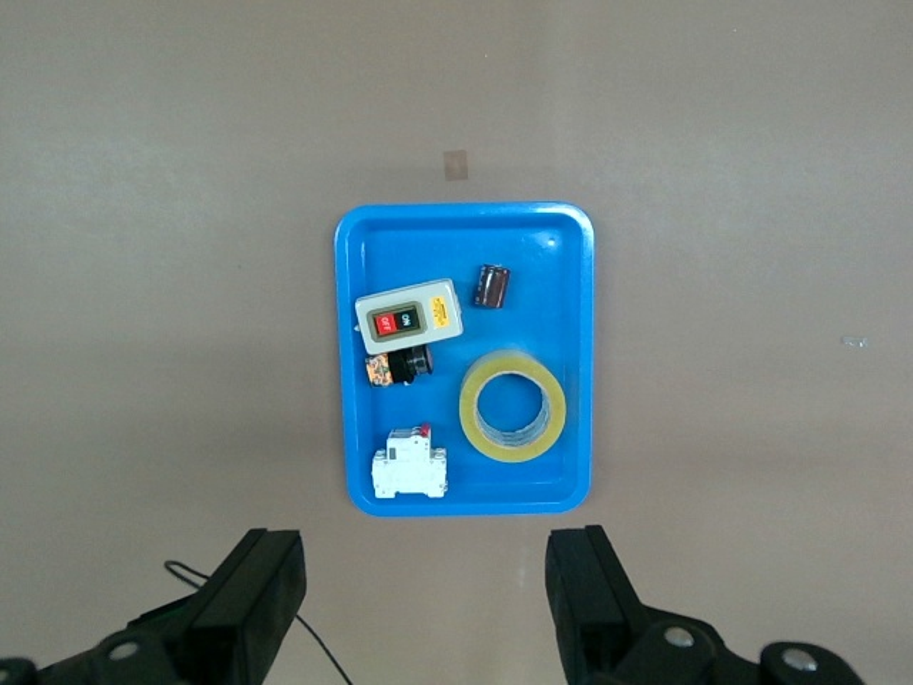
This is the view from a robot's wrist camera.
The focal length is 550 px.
### The blue tray near (391, 246) less wide than 20in? Answer yes or no.
Yes.

### Teleop here, how wide is the tape near (505, 445) so I can set the jaws (inches)?
4.2in.

